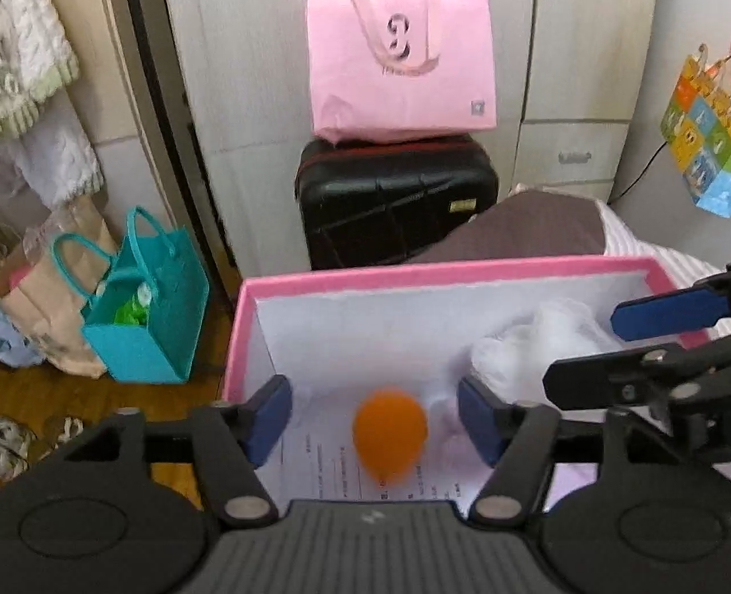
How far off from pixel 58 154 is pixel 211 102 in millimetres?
391

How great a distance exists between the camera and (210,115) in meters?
0.744

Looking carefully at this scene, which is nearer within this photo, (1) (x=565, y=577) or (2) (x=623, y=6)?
(1) (x=565, y=577)

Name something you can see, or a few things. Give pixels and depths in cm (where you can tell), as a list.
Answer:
- pink-rimmed cardboard box (423, 278): 18.0 cm
- orange egg-shaped sponge (390, 441)

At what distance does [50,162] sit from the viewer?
0.725 meters

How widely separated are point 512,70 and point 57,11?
98.5 centimetres

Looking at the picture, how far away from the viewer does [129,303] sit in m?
0.807

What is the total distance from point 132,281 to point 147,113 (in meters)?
0.397

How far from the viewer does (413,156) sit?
700mm

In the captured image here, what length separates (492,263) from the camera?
0.178 metres

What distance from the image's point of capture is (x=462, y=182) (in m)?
0.690

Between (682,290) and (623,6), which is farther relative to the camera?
(623,6)

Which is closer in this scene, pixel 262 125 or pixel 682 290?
pixel 682 290

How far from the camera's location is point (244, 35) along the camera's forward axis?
640 mm

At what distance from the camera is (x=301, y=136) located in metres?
0.813

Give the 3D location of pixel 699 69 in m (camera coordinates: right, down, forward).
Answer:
(0.628, -0.421, 0.528)

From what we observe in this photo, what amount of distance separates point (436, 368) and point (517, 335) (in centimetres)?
5.2

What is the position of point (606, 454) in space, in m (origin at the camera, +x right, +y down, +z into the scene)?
(0.047, 0.031, 0.070)
